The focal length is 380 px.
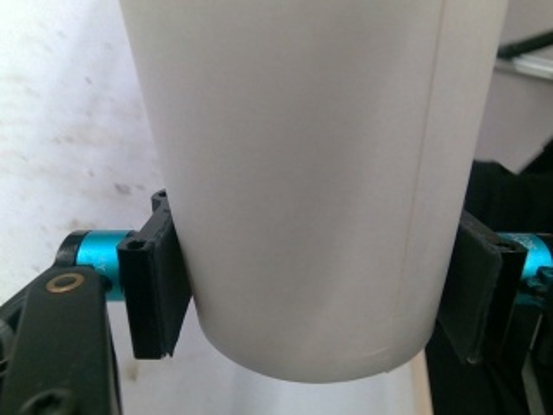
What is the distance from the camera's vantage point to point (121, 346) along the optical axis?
179 millimetres

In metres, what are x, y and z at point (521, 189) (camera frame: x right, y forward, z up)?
(0.244, 0.376, 0.018)

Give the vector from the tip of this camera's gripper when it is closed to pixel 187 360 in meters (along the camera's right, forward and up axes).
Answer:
(-0.051, 0.068, -0.067)

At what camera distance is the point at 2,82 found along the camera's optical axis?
229 millimetres

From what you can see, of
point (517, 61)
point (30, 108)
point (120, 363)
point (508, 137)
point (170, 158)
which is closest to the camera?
point (170, 158)

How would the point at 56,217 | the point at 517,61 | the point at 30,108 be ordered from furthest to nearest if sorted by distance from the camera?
the point at 517,61, the point at 30,108, the point at 56,217

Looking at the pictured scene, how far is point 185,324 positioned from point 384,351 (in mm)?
145

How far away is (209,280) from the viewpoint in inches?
2.43

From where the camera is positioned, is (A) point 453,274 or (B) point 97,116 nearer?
(A) point 453,274

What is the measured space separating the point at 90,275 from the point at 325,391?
0.16 metres

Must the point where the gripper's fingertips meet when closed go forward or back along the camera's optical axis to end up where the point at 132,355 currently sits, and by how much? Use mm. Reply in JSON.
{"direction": "forward", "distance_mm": 65}

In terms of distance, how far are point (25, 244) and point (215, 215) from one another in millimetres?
184

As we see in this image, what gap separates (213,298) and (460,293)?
46 millimetres

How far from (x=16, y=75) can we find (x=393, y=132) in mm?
269

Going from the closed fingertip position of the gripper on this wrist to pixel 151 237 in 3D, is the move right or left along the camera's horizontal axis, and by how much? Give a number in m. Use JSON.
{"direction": "left", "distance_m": 0.029}

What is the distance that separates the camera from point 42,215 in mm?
199

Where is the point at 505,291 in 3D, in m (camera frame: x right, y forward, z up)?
(0.040, 0.065, -0.015)

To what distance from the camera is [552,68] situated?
129.3 centimetres

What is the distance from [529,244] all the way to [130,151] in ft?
0.68

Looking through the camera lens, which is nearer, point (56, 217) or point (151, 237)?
point (151, 237)

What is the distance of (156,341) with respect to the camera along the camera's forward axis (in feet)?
0.22

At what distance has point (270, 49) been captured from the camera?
0.137 feet

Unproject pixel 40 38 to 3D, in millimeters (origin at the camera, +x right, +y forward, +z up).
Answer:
(-159, 248, 113)

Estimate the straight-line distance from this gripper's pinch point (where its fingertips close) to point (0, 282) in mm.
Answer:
162

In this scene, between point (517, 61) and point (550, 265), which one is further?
point (517, 61)

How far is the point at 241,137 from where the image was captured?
1.85 inches

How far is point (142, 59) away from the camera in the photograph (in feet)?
0.17
